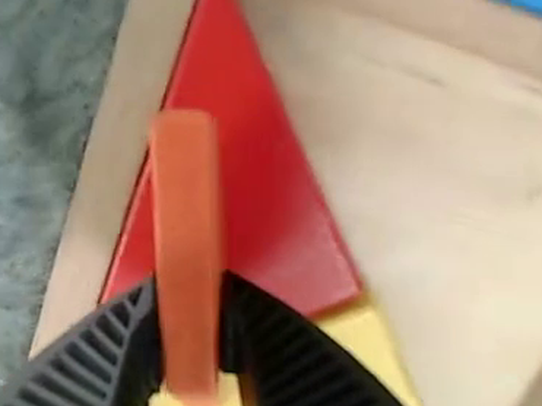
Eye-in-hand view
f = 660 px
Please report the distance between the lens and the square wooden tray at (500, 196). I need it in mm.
about 115 mm

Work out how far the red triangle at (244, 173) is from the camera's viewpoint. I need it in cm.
about 11.4 cm

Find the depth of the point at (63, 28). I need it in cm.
about 10.9 cm

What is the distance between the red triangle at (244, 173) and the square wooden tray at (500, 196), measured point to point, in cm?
about 4.3 cm

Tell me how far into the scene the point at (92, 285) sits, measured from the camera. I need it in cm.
about 12.2 cm

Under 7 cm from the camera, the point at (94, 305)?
no

